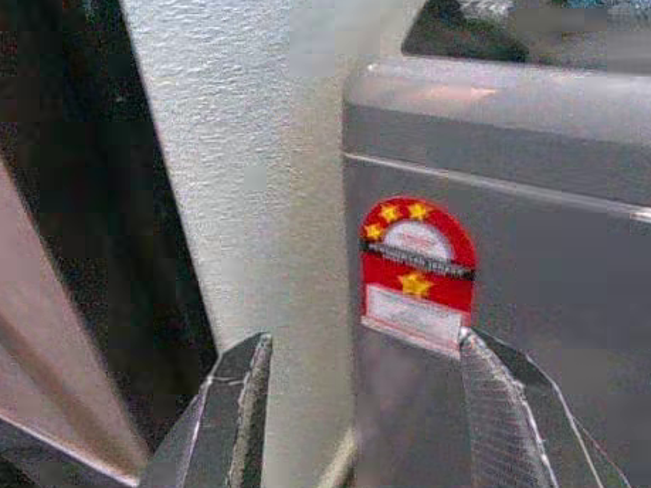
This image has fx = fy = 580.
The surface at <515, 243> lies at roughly 29 centimeters from the camera.
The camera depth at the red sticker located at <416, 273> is 32 centimeters.
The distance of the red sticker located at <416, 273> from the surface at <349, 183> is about 6 centimeters.
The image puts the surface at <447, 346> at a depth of 34 centimeters.
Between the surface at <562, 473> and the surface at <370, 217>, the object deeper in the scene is the surface at <370, 217>.
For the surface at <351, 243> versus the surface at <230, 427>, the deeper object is the surface at <351, 243>.
